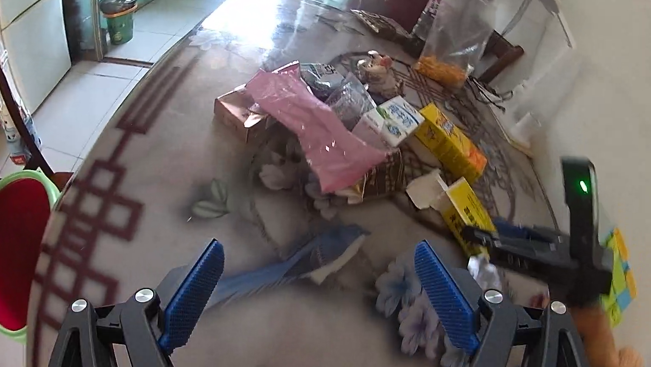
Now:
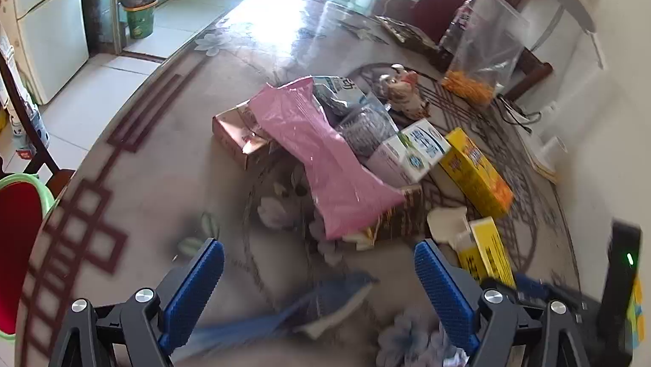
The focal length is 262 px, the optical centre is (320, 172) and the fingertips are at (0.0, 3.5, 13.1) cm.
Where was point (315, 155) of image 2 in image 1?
[306, 124]
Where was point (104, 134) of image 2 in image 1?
[112, 120]
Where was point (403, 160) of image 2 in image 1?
[382, 129]
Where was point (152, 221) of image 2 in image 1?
[166, 189]
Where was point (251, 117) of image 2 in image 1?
[249, 97]
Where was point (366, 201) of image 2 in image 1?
[353, 159]
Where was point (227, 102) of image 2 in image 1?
[224, 87]
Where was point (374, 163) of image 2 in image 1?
[357, 131]
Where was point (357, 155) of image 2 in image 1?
[343, 123]
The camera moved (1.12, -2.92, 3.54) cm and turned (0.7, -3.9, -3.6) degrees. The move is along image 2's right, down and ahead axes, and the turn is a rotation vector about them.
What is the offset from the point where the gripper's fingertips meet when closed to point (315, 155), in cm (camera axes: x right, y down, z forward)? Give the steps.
Same point in image 1: (306, 124)
Lens distortion: small
Corrected for the turn = (306, 124) rotated by (-0.7, 3.9, 3.6) degrees = (327, 127)
Parallax in y = 127 − 155 = -28 px
Pixels from centre = 127 − 172 = -45 px
Depth = (focal length × move down − pixels from centre × move ahead) ÷ parallax = (262 × (-2.92) − (-45) × 3.54) ÷ (-28) = (-765.04 − (-159.3)) ÷ (-28) = -605.74 ÷ (-28) = 21.6 cm
Right of the camera = (x − centre x) × depth ÷ focal length = (315 − 320) × 21.6 ÷ 262 = -0.4 cm
Down from the camera = (y − centre y) × depth ÷ focal length = (155 − 172) × 21.6 ÷ 262 = -1.4 cm
From the fingertips = (right, down, depth) − fingertips = (-0.4, -1.4, 21.6) − (0.0, 3.5, 13.1) = (-0.4, -4.9, 8.5) cm
Would the fingertips close on that exact spot? no
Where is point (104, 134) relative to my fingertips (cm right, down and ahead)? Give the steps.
Same point in image 1: (112, 120)
Lens distortion: too large to triangulate
Depth by eye ≈ 19.3 cm
Right of the camera ≈ -21.6 cm
Down from the camera ≈ -3.8 cm
From the fingertips = (right, down, depth) − fingertips = (-21.6, -3.8, 19.3) − (0.0, 3.5, 13.1) = (-21.6, -7.3, 6.2) cm
Would the fingertips close on that exact spot? no
